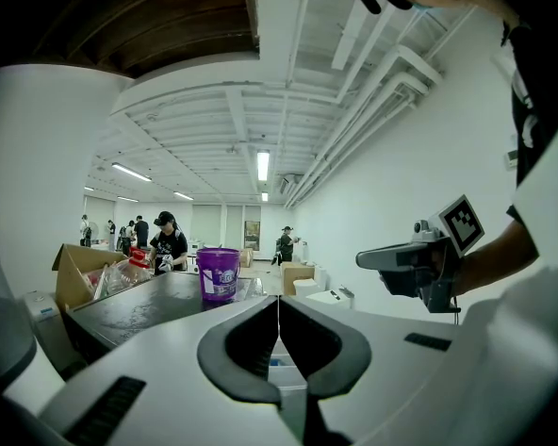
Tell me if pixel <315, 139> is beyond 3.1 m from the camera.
no
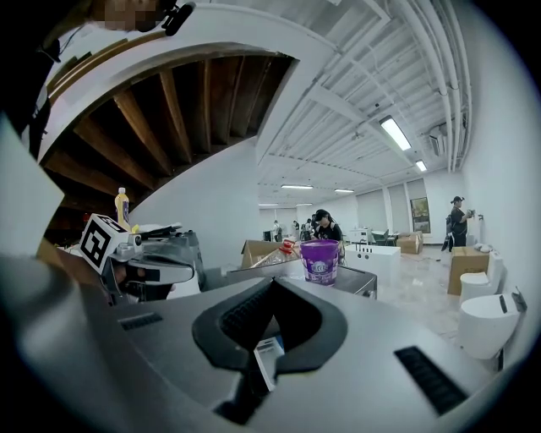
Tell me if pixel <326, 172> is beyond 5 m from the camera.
no
